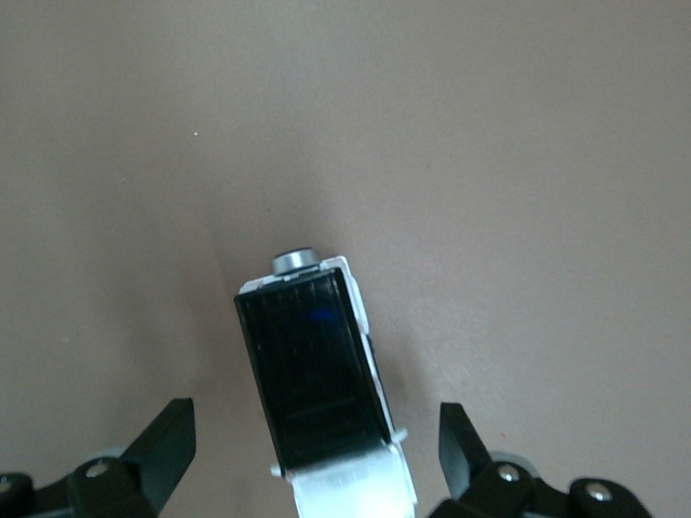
Q: distance from camera to the white jeep toy at pixel [324, 379]?
(a) 16.0 centimetres
(b) 9.1 centimetres
A: (a) 16.0 centimetres
Q: What's the camera depth reading for the point at [0, 294]?
(a) 3.4 centimetres
(b) 19.7 centimetres
(c) 6.1 centimetres
(d) 11.0 centimetres
A: (b) 19.7 centimetres
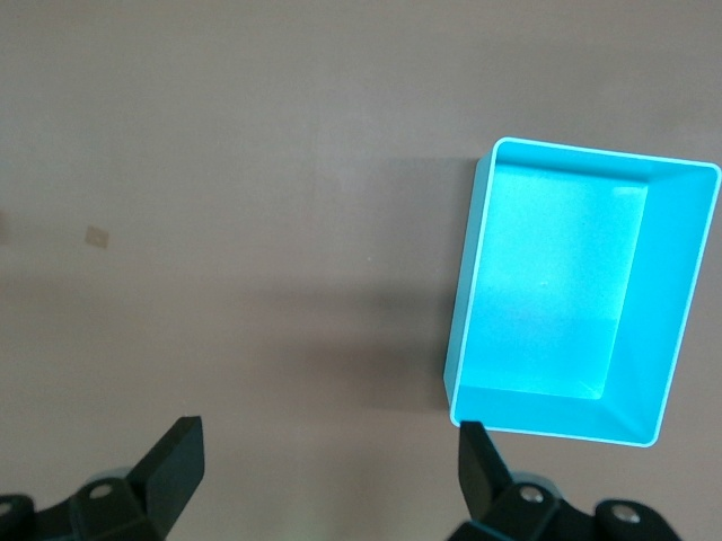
Q: distance from camera to the bin at pixel [577, 293]?
(a) 118.9 centimetres
(b) 55.9 centimetres
A: (b) 55.9 centimetres
Q: What's the camera depth reading for the point at [163, 295]?
(a) 56.2 centimetres
(b) 12.7 centimetres
(c) 26.7 centimetres
(d) 6.0 centimetres
A: (a) 56.2 centimetres
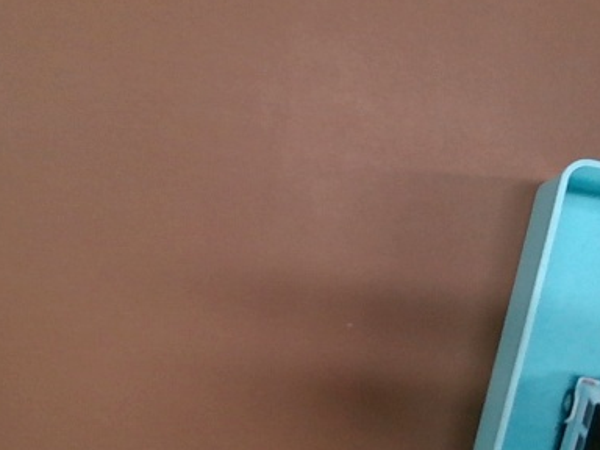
Q: distance from camera to the turquoise bin at pixel [514, 347]?
(a) 66.8 centimetres
(b) 38.9 centimetres
(c) 114.8 centimetres
(d) 22.6 centimetres
A: (b) 38.9 centimetres
Q: What's the camera depth reading for the point at [291, 124]?
(a) 47.6 centimetres
(b) 23.7 centimetres
A: (a) 47.6 centimetres
